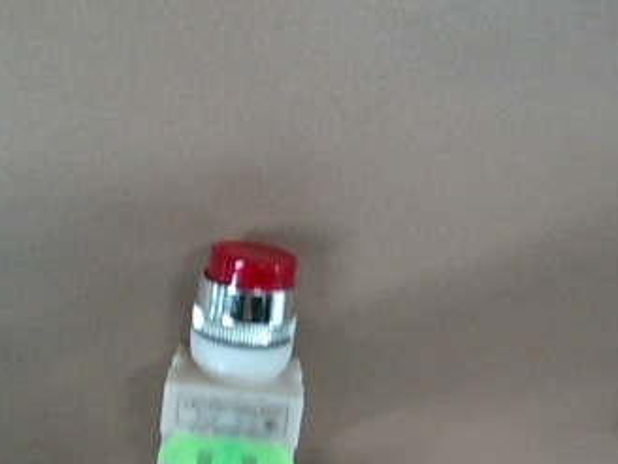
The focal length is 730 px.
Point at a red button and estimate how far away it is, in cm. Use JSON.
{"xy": [247, 265], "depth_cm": 18.4}
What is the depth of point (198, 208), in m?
0.200
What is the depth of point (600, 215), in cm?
20.6
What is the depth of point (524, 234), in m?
0.207
